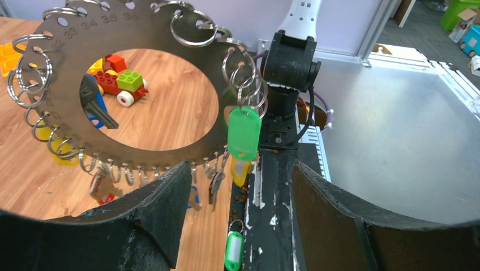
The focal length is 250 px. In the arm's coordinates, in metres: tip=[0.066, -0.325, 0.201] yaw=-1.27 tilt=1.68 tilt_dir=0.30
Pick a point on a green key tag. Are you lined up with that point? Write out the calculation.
Green key tag: pixel (234, 251)
Going straight down, the gripper lands at: (230, 268)
Error right in the picture ≈ 0.004 m
Error up in the picture ≈ 0.023 m
Picture right, in the arm's axes = (cos(yaw), sin(yaw)) = (cos(-1.27), sin(-1.27)) = (0.296, -0.955)
Picture up, in the arm's axes = (-sin(yaw), cos(yaw)) = (0.955, 0.296)
Move = error right × picture right + error up × picture up = 0.004 × (0.296, -0.955) + 0.023 × (0.955, 0.296) = (0.023, 0.003) m
Target = tip + move = (0.066, -0.325) + (0.023, 0.003) = (0.089, -0.322) m
Distance to move = √(0.023² + 0.003²) = 0.023 m
Lined up (within 0.02 m)? 0.023 ≥ 0.02, so no
